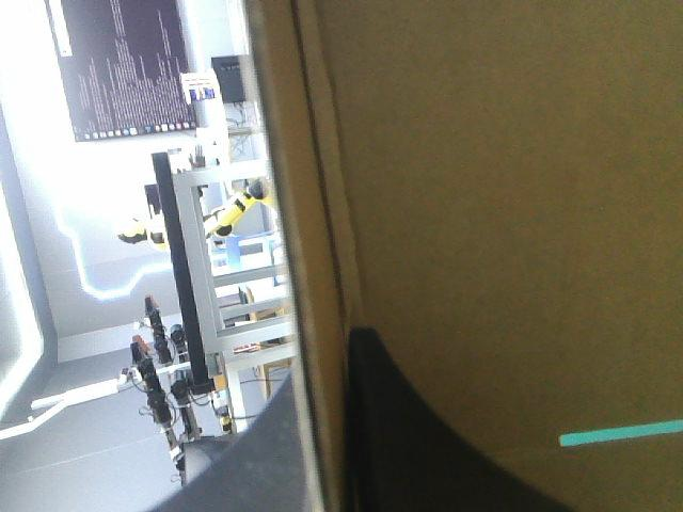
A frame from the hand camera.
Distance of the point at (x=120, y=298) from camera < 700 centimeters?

yes

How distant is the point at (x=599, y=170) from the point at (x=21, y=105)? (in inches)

Approximately 185.9 inches.

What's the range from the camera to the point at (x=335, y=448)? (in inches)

I'd estimate 3.3 inches.

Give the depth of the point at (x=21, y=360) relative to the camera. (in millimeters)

I'd say 4012 millimeters.

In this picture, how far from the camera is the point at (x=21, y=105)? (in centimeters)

Depth: 405.8 centimeters.

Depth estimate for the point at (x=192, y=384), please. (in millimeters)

Depth: 1580 millimeters.

